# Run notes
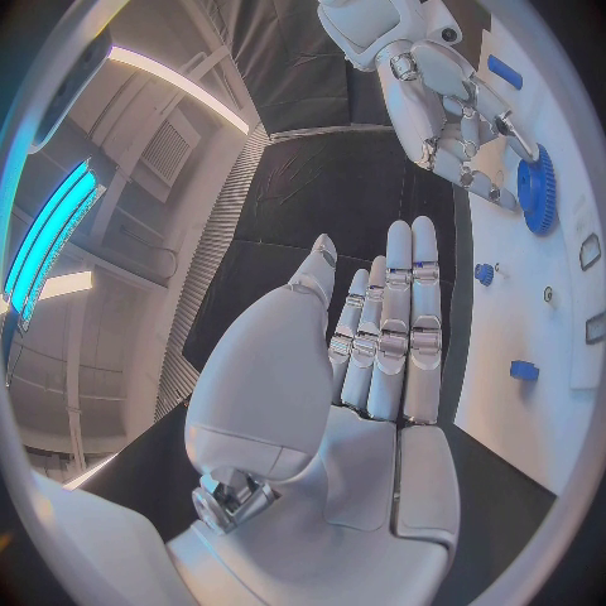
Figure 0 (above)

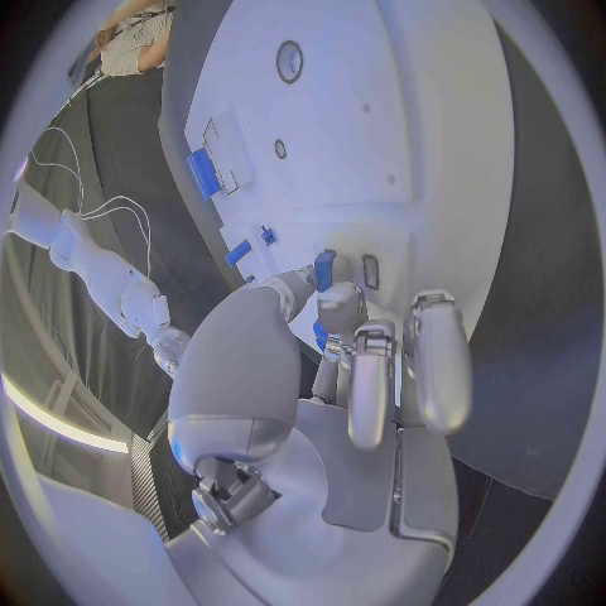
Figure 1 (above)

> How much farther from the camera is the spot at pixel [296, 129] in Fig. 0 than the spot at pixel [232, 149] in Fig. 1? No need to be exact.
37 inches
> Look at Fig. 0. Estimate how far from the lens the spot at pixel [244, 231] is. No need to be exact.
42 inches
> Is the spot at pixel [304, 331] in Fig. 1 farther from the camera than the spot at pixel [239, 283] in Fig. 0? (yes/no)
No
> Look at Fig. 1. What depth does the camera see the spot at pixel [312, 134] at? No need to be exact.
3 inches
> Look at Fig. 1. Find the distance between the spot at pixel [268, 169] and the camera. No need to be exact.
5 inches
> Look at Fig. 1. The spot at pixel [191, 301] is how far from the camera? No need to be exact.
40 inches
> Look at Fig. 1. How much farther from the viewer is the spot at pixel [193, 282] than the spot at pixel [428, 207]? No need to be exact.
36 inches
